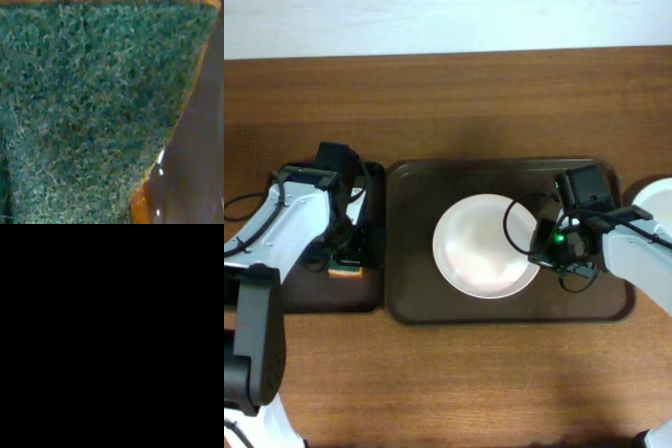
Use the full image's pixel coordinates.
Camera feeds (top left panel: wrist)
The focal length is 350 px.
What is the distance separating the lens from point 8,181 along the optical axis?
0.072m

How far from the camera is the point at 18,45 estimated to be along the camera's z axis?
61mm

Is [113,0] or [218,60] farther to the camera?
[218,60]

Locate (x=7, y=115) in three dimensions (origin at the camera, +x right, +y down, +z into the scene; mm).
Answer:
(-20, 1, 66)

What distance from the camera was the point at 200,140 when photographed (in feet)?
0.308

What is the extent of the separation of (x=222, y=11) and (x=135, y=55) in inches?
1.10

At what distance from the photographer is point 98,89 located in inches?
2.62

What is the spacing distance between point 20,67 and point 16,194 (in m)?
0.028

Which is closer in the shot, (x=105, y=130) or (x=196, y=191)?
(x=105, y=130)

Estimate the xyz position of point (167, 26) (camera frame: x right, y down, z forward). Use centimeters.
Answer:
(1.0, -1.5, 6.6)

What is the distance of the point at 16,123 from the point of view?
0.220 feet

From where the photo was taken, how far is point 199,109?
0.297 feet

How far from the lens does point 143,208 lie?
0.283 feet

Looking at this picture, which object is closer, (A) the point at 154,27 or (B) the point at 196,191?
(A) the point at 154,27

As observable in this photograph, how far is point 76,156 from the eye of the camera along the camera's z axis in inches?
2.80

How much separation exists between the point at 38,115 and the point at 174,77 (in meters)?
0.027

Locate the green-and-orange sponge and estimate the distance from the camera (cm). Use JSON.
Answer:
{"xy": [58, 151], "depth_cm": 7.0}
